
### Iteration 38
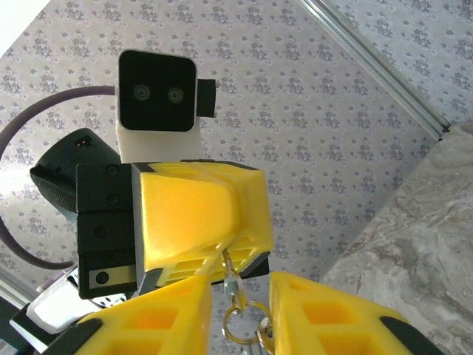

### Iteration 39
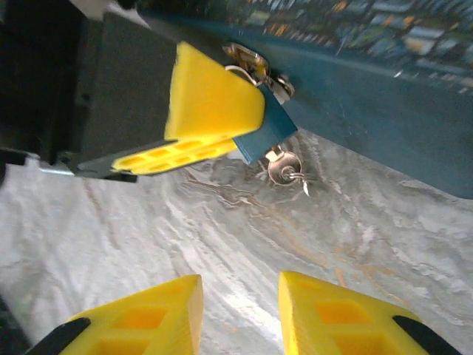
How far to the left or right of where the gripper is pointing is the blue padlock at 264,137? Lining my fingers up with the blue padlock at 264,137 takes a sideways move of 1.0 cm right.
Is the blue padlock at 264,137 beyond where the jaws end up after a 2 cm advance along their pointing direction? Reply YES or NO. YES

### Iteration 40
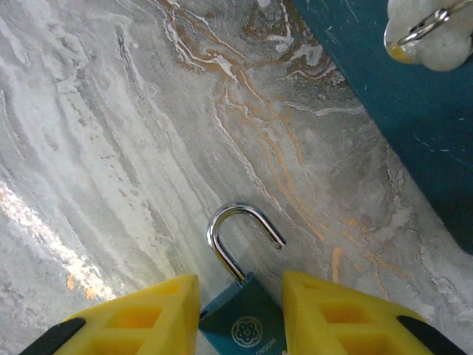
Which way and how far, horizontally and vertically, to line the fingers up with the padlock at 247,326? Relative to where the gripper currently aims, the padlock at 247,326 lies 0.2 cm right and 1.1 cm down.
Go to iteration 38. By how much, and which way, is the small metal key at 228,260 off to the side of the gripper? For the fingers to line up with the small metal key at 228,260, the hand should shift 0.4 cm left.
